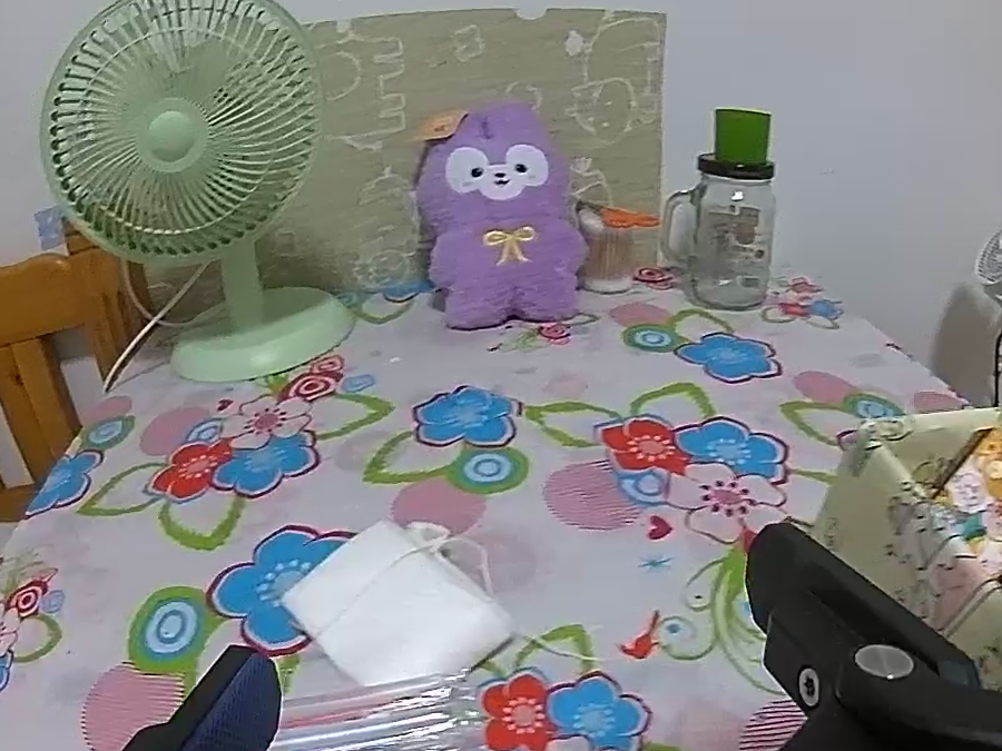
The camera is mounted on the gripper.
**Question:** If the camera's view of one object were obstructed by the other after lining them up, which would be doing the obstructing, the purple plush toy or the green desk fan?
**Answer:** the green desk fan

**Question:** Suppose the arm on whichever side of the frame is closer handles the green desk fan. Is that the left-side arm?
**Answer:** yes

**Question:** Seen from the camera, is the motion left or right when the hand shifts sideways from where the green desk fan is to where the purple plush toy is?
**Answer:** right

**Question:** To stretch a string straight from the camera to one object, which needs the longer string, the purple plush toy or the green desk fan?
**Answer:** the purple plush toy

